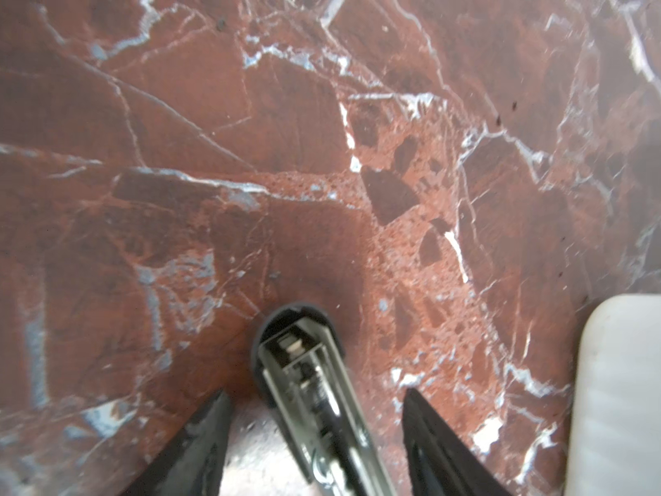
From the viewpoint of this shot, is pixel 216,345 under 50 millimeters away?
no

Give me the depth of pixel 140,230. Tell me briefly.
86 millimeters from the camera.

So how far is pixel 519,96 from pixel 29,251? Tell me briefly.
235 millimeters or so.

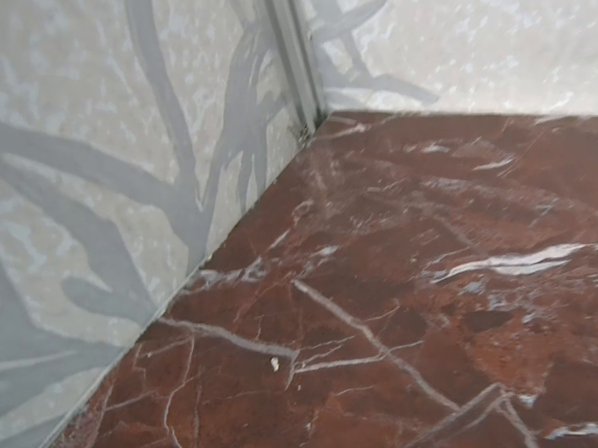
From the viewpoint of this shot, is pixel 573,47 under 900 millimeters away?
yes

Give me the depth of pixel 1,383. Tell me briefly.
320 millimeters from the camera.

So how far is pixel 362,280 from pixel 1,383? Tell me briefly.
223 millimeters or so.

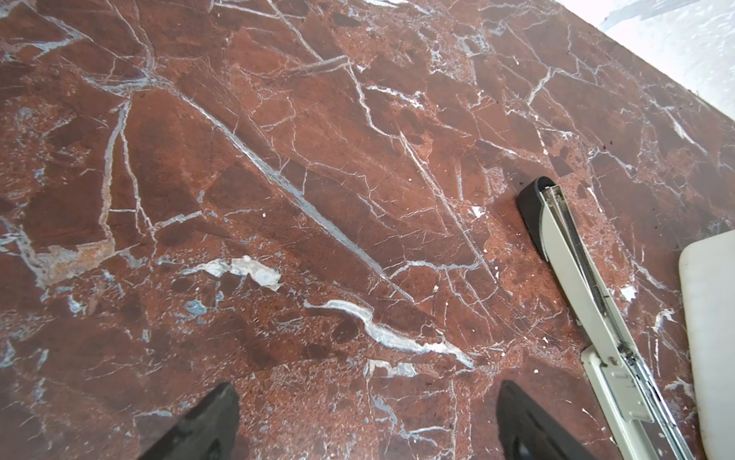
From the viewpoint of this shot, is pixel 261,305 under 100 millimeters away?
no

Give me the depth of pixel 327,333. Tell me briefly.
190 millimeters from the camera.

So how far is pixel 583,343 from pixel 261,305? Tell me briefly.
261 millimeters or so.

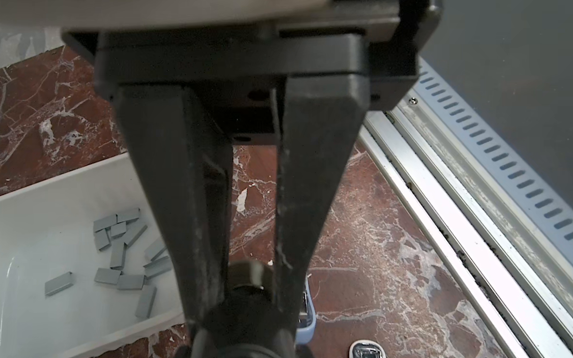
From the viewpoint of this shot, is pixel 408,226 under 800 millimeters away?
yes

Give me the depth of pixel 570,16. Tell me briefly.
472 millimeters from the camera.

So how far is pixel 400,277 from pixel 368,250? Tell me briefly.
35 millimeters or so.

